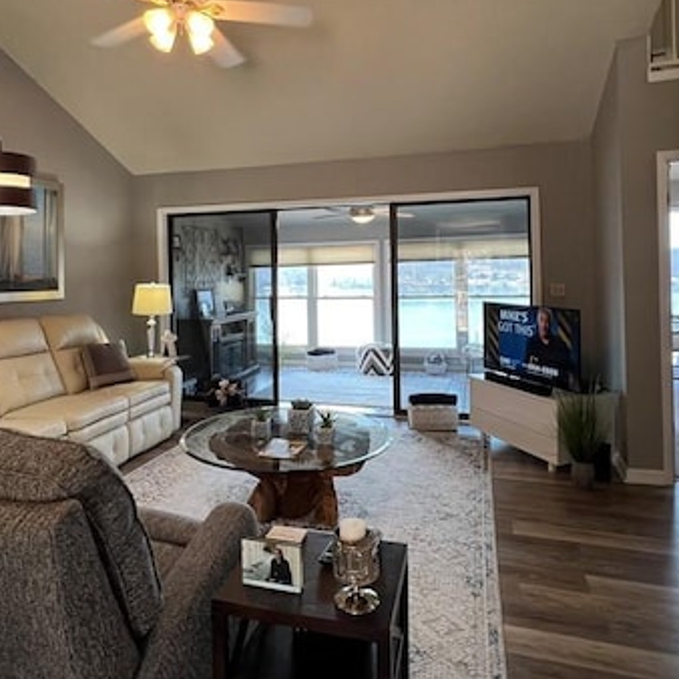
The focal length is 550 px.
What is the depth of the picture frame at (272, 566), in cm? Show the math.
Edge pixels: (240, 566), (304, 566)
Actual size ≈ 15.1 cm
Size in pixels = 304 - 240 = 64 px
Depth = focal length · actual size / size in pixels = 550 · 15.1 / 64 = 129.8 cm
